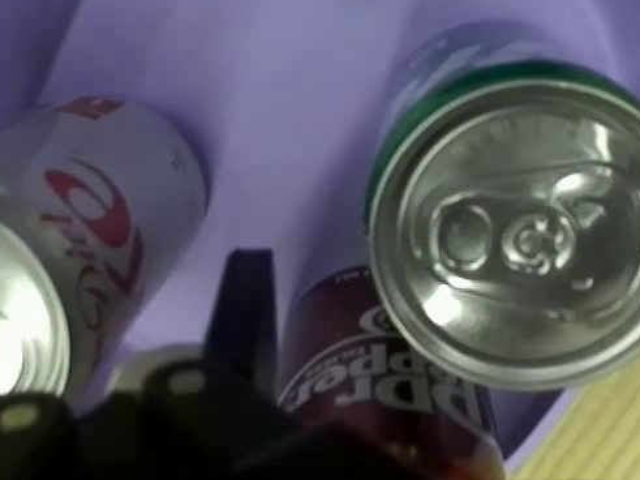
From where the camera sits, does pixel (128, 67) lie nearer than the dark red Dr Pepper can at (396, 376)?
No
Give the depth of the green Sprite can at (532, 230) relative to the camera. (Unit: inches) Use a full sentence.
The camera sees the green Sprite can at (532, 230) at a depth of 6.3 inches.
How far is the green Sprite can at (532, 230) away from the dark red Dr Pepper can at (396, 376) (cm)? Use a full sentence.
The segment joining the green Sprite can at (532, 230) and the dark red Dr Pepper can at (396, 376) has a length of 4.7 centimeters.
